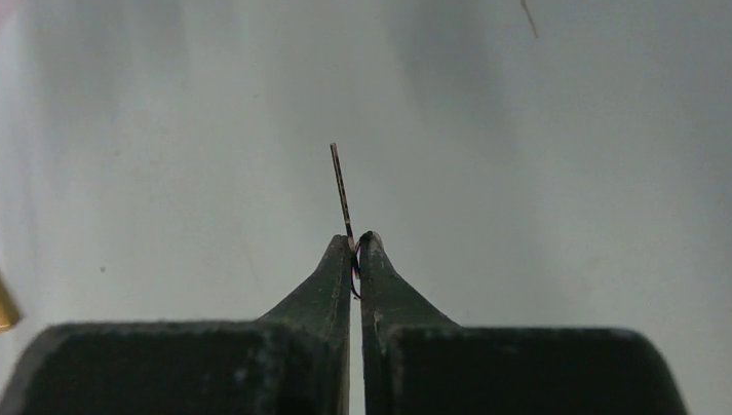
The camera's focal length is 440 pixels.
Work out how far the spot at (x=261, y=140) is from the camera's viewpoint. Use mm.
274 millimeters.
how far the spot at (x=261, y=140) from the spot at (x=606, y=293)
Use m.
0.20 meters.
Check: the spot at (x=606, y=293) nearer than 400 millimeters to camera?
Yes.
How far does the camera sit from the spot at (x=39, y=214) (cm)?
46 centimeters.
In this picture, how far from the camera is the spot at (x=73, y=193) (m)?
0.42 meters.
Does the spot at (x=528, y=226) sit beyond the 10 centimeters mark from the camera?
Yes.
